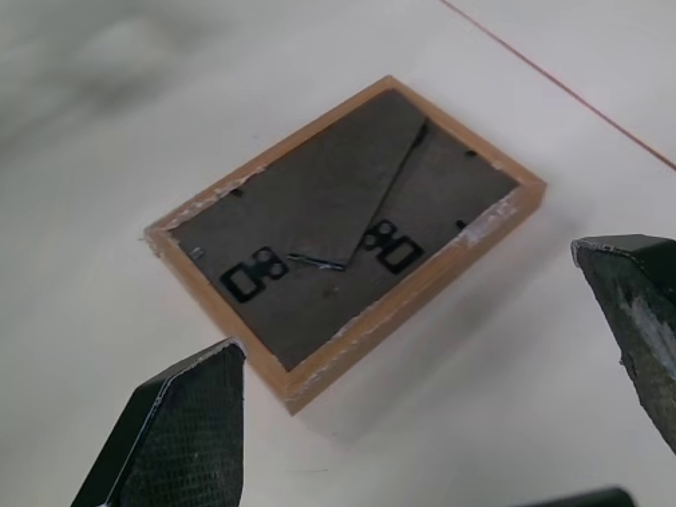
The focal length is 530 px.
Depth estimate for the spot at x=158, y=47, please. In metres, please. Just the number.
0.355
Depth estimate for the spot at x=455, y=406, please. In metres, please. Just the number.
0.214
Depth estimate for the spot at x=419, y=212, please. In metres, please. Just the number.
0.239
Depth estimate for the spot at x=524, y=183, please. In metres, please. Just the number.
0.246
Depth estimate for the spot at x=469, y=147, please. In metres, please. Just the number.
0.257
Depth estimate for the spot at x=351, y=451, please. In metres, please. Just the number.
0.206
